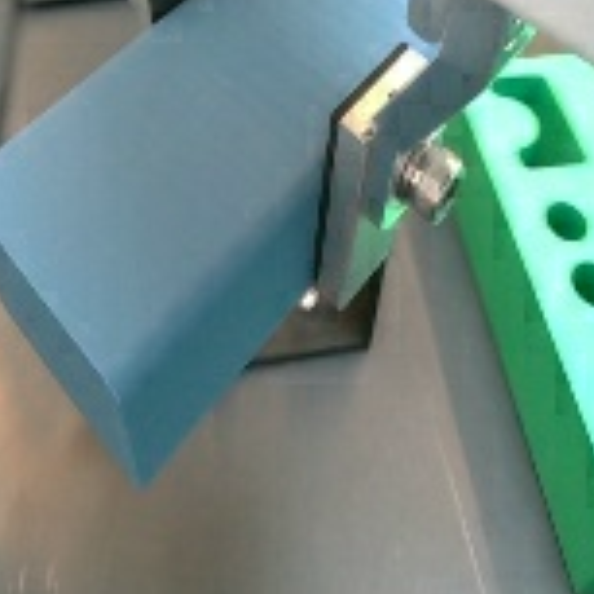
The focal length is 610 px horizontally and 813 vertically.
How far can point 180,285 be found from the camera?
0.108 metres

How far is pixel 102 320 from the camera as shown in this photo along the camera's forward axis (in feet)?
0.339

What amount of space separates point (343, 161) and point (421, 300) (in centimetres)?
24.6

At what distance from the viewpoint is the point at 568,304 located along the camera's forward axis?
29.8 centimetres

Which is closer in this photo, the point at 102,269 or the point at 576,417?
the point at 102,269

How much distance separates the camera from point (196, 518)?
28.7 cm

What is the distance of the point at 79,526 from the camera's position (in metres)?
0.281

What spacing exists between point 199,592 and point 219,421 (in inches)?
2.63

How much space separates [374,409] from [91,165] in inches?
9.01

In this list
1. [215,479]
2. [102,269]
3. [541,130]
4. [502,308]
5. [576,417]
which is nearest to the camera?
[102,269]

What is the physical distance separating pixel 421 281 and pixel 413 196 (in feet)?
0.803

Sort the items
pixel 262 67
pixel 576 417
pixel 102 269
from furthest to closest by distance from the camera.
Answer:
1. pixel 576 417
2. pixel 262 67
3. pixel 102 269

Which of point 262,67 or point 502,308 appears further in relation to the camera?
point 502,308

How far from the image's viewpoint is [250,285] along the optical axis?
12.1 cm

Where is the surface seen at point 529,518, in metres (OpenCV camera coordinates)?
(0.109, 0.079, 0.299)

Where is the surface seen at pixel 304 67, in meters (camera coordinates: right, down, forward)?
(0.002, -0.038, 0.135)

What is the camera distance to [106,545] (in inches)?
10.94

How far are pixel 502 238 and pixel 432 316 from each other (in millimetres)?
50

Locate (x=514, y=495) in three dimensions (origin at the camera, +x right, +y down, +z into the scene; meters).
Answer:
(0.104, 0.072, 0.304)

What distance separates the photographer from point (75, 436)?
0.303 metres

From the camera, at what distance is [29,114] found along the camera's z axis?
16.55 inches

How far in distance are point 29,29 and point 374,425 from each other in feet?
1.205

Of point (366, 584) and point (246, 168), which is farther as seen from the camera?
point (366, 584)
